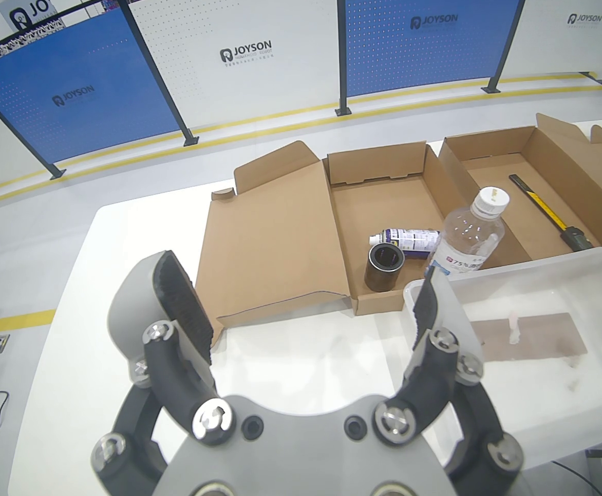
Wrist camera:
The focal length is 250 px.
[request] distance camera the spot at column 86, row 32
[1] 235.9 cm
[2] 77.1 cm
[3] 111.9 cm
[4] 162.5 cm
[reply] [4]
[request] The spot at column 86, row 32 to the spot at column 555, row 188, how far?
[1] 275.4 cm
[2] 176.7 cm
[reply] [1]
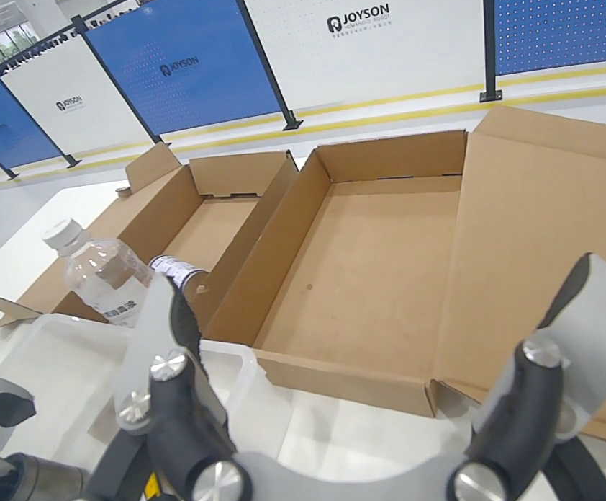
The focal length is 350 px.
[request] distance camera the spot at column 140, row 101
[1] 326.7 cm
[2] 221.9 cm
[reply] [1]
[request] The spot at column 279, row 218 to the spot at column 207, row 21, how far?
[1] 260.6 cm
[2] 148.2 cm
[reply] [1]
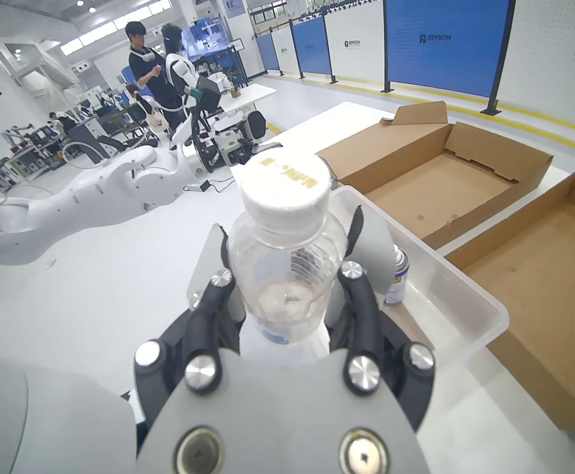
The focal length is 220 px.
[request] distance camera the spot at column 266, row 23
[1] 543.2 cm
[2] 386.4 cm
[3] 274.9 cm
[reply] [1]
[request] The spot at column 153, row 71 to the spot at column 436, row 281, how far?
[1] 479.0 cm
[2] 310.1 cm
[reply] [2]
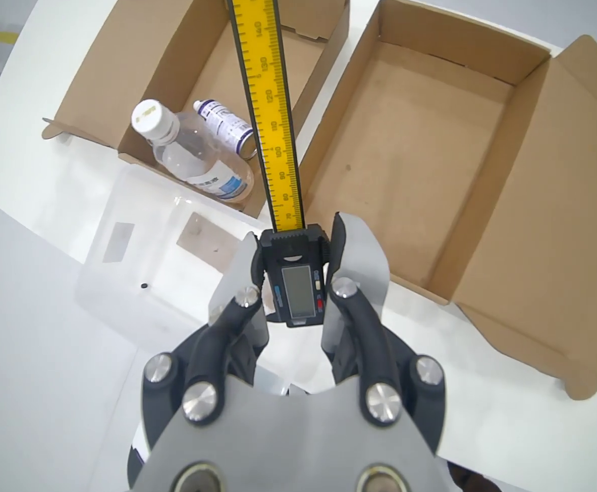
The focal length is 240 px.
[request] distance camera the spot at column 394, row 234
[1] 15.7 cm
[2] 68.7 cm
[3] 7.5 cm
[4] 32.8 cm
[reply] [4]
[request] The spot at column 400, row 140 to the spot at column 253, row 10, how far?
[1] 31.2 cm
[2] 63.5 cm
[reply] [1]
